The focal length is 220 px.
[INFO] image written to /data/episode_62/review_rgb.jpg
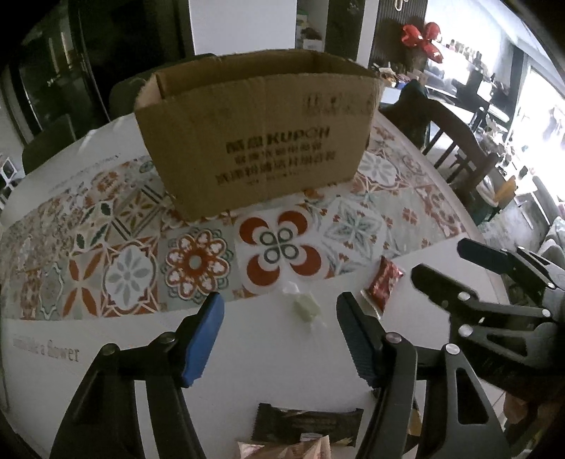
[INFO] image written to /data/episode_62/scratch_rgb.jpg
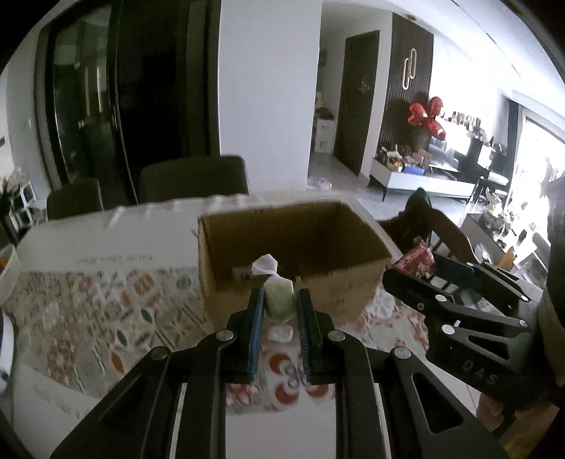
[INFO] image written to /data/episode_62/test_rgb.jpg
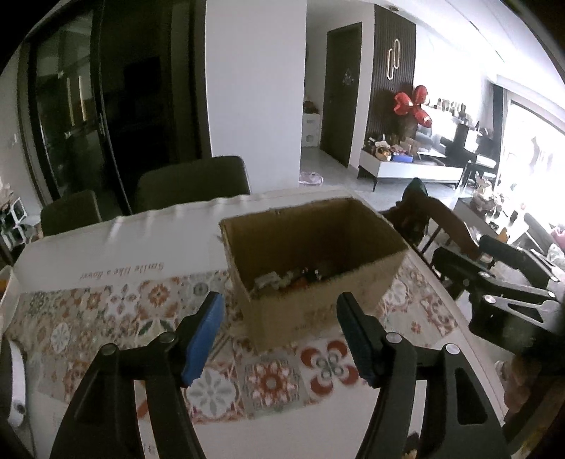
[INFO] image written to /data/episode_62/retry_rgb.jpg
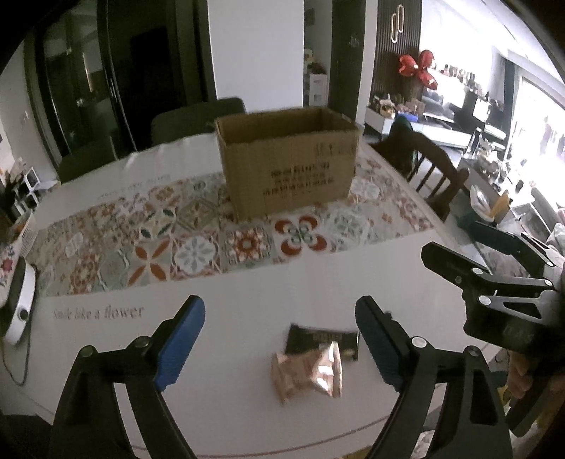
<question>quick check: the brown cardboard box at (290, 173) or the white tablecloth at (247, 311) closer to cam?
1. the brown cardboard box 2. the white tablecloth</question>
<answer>2</answer>
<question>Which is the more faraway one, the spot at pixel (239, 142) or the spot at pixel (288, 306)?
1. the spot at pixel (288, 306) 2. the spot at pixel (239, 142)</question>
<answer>2</answer>
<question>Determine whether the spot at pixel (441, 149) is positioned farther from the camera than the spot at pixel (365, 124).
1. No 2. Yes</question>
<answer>1</answer>
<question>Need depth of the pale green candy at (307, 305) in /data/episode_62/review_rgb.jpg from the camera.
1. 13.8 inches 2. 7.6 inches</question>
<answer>2</answer>
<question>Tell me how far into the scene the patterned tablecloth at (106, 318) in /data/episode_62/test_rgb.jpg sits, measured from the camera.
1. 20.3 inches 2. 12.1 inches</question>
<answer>2</answer>
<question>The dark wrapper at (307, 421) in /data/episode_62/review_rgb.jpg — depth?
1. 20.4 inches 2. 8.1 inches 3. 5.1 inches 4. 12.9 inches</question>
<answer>3</answer>
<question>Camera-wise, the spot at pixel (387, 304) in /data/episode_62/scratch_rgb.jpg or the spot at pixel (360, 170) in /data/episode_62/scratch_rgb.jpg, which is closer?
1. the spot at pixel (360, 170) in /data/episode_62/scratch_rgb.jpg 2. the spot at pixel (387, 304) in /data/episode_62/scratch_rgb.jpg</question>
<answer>2</answer>
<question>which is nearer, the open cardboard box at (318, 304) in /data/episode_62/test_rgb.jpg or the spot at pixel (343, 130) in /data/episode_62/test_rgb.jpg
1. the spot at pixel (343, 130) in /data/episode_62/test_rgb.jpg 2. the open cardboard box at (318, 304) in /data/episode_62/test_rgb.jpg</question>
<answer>2</answer>
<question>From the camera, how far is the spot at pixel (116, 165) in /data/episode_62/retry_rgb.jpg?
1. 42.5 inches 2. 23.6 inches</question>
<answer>2</answer>
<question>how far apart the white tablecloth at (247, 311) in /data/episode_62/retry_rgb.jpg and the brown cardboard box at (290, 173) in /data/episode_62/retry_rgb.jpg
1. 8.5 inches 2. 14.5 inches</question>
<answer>1</answer>
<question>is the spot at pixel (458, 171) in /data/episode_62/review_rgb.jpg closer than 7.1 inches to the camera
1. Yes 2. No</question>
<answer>2</answer>
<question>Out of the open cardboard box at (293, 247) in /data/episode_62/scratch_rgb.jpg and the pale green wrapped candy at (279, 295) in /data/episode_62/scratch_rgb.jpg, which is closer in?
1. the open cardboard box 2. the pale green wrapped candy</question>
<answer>2</answer>
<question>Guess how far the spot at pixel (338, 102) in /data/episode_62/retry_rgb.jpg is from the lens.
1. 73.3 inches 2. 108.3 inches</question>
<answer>2</answer>
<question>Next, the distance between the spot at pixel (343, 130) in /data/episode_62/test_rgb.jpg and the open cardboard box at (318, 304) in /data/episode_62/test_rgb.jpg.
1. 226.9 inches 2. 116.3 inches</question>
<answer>2</answer>
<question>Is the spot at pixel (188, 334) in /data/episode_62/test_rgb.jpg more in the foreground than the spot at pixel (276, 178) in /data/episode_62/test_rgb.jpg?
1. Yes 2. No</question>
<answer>1</answer>
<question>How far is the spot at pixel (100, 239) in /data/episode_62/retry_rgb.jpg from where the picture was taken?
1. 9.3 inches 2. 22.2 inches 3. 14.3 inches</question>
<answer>3</answer>
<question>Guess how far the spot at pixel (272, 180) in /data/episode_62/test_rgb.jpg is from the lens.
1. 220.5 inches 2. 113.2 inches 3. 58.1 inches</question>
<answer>3</answer>
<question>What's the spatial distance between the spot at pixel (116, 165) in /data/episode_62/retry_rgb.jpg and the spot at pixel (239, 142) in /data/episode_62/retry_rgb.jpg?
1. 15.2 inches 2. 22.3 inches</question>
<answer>2</answer>
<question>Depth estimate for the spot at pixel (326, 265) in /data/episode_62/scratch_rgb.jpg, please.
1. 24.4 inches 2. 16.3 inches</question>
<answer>2</answer>
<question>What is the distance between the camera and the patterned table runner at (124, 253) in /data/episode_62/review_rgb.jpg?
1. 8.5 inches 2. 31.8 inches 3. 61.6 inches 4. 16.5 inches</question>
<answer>1</answer>
